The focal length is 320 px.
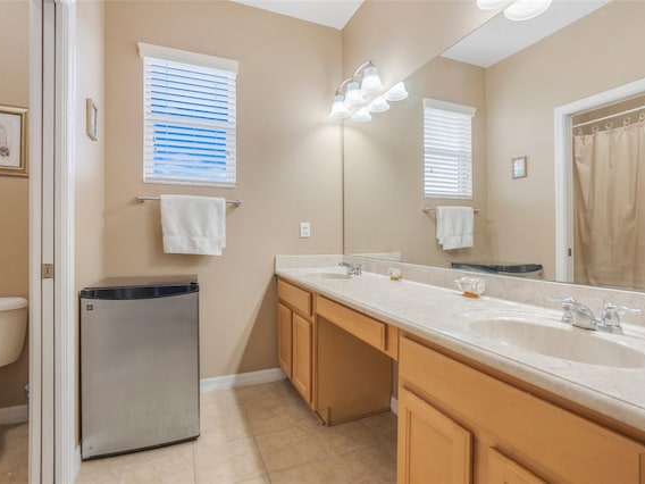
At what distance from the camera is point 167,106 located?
2170 mm

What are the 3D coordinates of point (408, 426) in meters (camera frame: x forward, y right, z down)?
(1.04, 0.27, 0.59)

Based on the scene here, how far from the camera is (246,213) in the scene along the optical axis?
2.34 metres

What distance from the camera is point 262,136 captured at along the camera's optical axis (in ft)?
7.84

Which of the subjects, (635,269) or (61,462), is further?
(61,462)

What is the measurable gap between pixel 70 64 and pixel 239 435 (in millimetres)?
1953

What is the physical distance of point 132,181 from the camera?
81.3 inches

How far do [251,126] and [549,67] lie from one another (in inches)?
70.6

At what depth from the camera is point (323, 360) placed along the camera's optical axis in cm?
182

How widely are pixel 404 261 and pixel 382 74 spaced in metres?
1.26

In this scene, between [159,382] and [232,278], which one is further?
[232,278]

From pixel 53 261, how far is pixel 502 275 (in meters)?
1.85

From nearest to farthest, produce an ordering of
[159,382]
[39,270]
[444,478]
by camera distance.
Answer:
1. [444,478]
2. [39,270]
3. [159,382]

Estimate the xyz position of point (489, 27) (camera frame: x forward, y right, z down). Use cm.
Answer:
(140, 72, -92)

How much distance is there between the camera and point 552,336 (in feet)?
3.17

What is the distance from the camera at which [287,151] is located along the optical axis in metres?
2.46

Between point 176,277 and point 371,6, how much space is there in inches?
88.2

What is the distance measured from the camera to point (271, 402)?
6.92 feet

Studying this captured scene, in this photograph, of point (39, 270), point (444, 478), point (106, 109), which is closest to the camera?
point (444, 478)

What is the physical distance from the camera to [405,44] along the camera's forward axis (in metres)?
1.94

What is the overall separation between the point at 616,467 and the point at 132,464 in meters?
1.86

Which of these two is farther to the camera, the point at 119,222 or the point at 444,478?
the point at 119,222

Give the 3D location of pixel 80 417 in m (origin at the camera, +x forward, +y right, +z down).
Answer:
(1.52, -1.15, 0.83)
